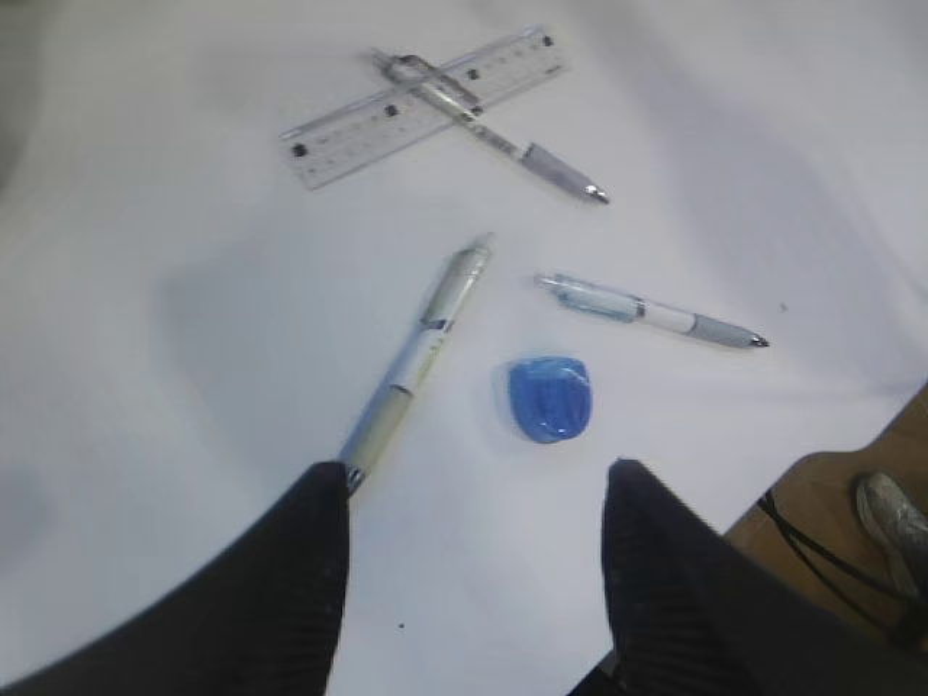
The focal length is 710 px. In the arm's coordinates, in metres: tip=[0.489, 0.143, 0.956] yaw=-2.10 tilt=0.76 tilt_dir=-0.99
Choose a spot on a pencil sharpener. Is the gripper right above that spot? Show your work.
Pencil sharpener: at (548, 387)
Where the gripper would land: (288, 528)
Gap right in the image ≈ 0.111 m
Gap up in the image ≈ 0.065 m
Image right, in the arm's axes = (cos(yaw), sin(yaw)) = (cos(-2.10), sin(-2.10)) = (-0.505, -0.863)
Image up, in the arm's axes = (-sin(yaw), cos(yaw)) = (0.863, -0.505)
Move = gap right × image right + gap up × image up = 0.111 × (-0.505, -0.863) + 0.065 × (0.863, -0.505) = (0.000, -0.129) m
New position = tip + move = (0.489, 0.143) + (0.000, -0.129) = (0.489, 0.014) m
Length of the move = √(0.000² + (-0.129)²) = 0.129 m
Lined up (within 0.02 m)? 0.129 ≥ 0.02, so no
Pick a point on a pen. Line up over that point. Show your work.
Pen: at (582, 296)
Where the gripper would land: (288, 528)
Gap right in the image ≈ 0.137 m
Gap up in the image ≈ 0.116 m
Image right, in the arm's axes = (cos(yaw), sin(yaw)) = (cos(-2.10), sin(-2.10)) = (-0.505, -0.863)
Image up, in the arm's axes = (-sin(yaw), cos(yaw)) = (0.863, -0.505)
Move = gap right × image right + gap up × image up = 0.137 × (-0.505, -0.863) + 0.116 × (0.863, -0.505) = (0.031, -0.177) m
New position = tip + move = (0.489, 0.143) + (0.031, -0.177) = (0.520, -0.034) m
Length of the move = √(0.031² + (-0.177)²) = 0.180 m
Lined up before moving (within 0.02 m)? 0.180 ≥ 0.02, so no
